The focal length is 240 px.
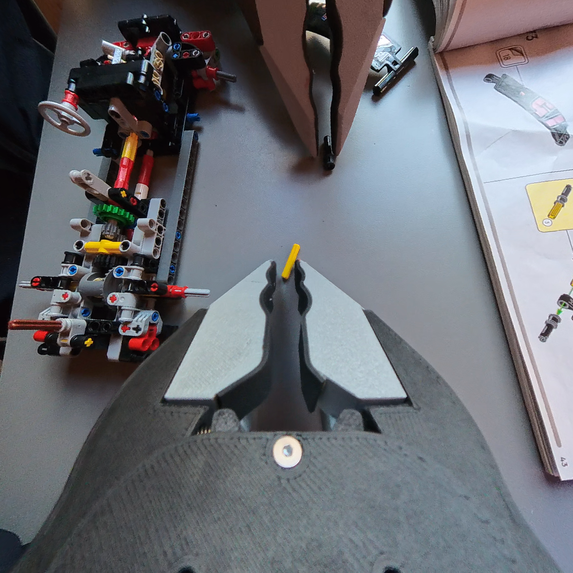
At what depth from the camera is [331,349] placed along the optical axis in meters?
0.078

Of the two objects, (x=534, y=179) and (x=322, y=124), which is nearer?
(x=534, y=179)

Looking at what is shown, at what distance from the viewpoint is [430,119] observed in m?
0.162

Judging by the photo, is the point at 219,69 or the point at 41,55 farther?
the point at 41,55

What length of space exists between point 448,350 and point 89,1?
0.445 meters

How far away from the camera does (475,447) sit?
0.054 metres

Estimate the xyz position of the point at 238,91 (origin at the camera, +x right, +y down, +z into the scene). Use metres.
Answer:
(-0.039, -0.156, 0.192)

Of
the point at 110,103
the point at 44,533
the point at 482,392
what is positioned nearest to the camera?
the point at 44,533

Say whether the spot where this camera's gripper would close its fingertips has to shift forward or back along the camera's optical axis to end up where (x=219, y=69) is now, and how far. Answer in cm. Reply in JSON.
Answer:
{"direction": "forward", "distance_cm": 3.7}

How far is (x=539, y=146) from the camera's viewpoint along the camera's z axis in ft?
0.469

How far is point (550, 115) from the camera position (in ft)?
0.478

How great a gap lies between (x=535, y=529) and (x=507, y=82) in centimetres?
25.0

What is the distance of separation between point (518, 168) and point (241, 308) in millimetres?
181

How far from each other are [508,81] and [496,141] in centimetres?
4.6

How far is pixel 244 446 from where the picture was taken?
0.051 metres

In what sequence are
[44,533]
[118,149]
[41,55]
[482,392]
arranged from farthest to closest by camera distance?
[41,55] → [118,149] → [482,392] → [44,533]

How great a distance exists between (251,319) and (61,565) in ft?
0.215

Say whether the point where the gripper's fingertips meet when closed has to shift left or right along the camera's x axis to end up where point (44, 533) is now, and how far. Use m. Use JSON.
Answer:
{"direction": "left", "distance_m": 0.042}

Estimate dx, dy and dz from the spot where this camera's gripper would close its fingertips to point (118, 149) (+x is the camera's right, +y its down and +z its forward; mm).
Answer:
(-119, -83, 18)

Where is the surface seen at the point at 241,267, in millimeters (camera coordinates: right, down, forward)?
(-30, -13, 161)

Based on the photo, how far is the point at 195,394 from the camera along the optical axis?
2.54 inches

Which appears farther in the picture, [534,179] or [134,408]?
[534,179]

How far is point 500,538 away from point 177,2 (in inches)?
14.99

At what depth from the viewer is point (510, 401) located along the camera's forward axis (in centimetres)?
12.3

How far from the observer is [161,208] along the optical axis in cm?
17.1

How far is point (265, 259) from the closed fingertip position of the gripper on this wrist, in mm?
15

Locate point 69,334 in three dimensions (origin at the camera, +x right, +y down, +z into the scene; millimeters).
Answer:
(-118, 26, 131)
